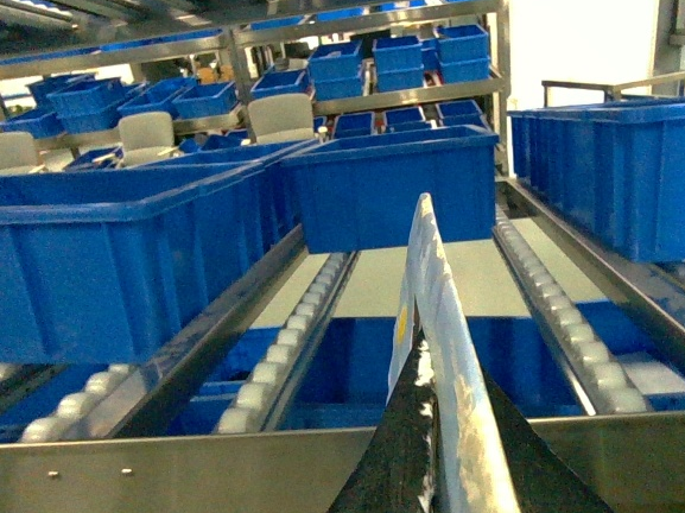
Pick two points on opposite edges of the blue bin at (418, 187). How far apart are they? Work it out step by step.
Real size: about 31.6 cm
Edges: (299, 199), (493, 180)
Size in pixels = sqrt((493 - 299)^2 + (199 - 180)^2) = 195 px
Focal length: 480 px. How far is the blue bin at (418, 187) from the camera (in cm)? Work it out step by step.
Distance = focal length * real size / size in pixels = 480 * 31.6 / 195 = 77.8 cm
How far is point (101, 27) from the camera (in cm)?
104.5
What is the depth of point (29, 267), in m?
0.466
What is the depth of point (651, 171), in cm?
50.5
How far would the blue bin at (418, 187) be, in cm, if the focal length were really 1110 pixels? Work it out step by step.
Distance = focal length * real size / size in pixels = 1110 * 31.6 / 195 = 179.9 cm
